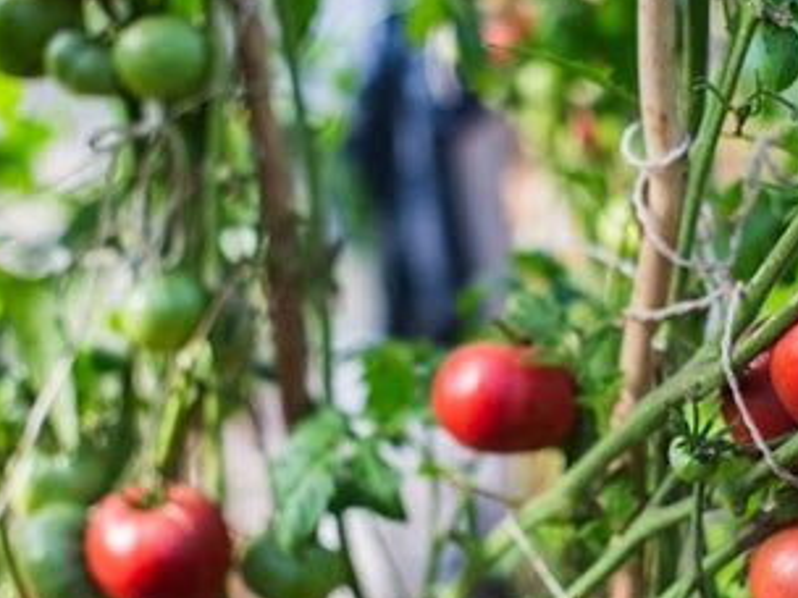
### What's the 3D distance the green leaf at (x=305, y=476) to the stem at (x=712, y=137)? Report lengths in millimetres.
Roughly 313 mm

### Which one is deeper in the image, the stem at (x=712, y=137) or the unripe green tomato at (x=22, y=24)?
The unripe green tomato

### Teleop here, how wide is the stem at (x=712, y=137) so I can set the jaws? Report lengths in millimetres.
Roughly 8 mm

